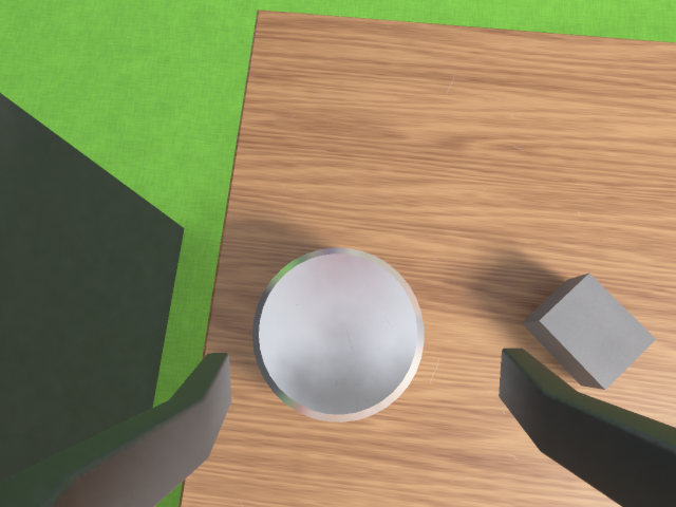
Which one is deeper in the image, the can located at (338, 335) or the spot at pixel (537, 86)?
The spot at pixel (537, 86)

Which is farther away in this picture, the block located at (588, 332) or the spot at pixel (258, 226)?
The spot at pixel (258, 226)

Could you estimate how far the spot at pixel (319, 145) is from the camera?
Roughly 275 mm

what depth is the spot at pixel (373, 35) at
Roughly 289 mm

